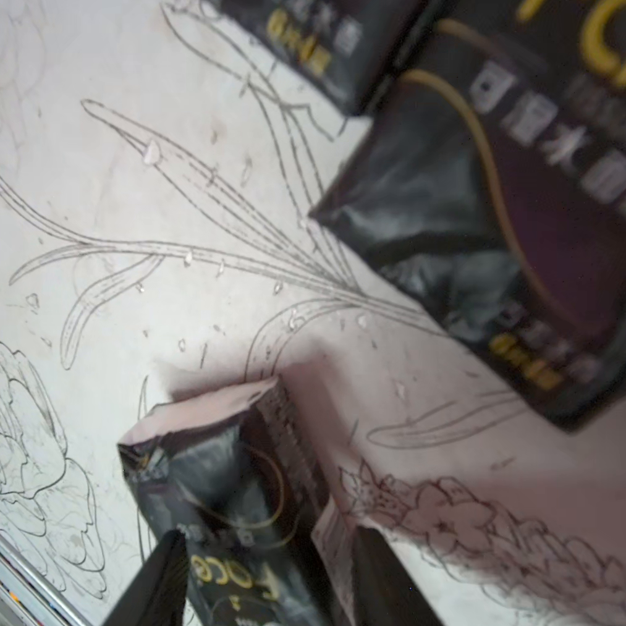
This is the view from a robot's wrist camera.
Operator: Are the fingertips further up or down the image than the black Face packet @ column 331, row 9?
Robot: down
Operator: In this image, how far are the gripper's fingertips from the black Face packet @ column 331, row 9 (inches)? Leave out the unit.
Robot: 3.8
